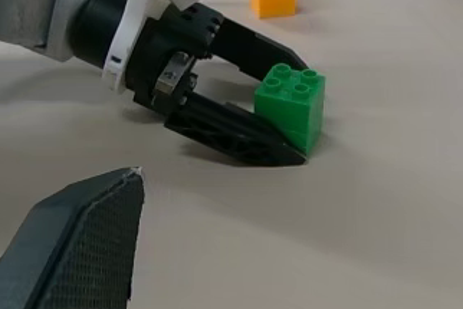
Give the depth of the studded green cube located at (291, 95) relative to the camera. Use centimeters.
28.9
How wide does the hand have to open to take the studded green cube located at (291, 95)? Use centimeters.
3.8
